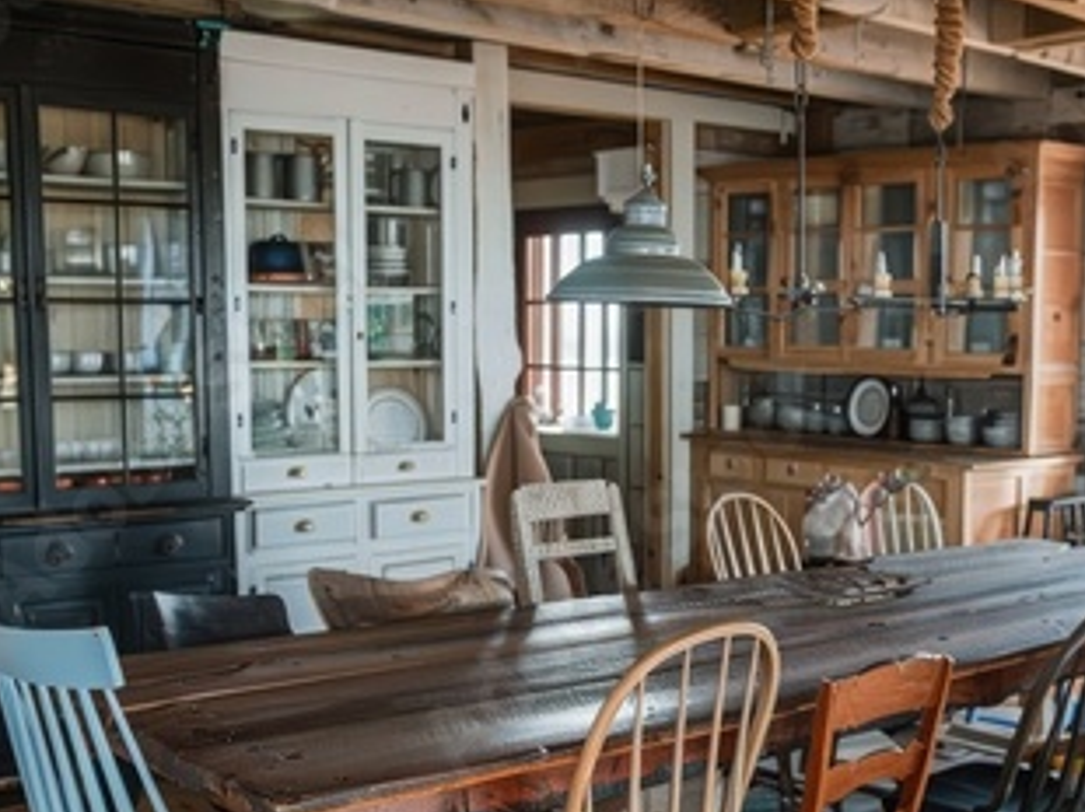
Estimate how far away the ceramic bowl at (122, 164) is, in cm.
500.4
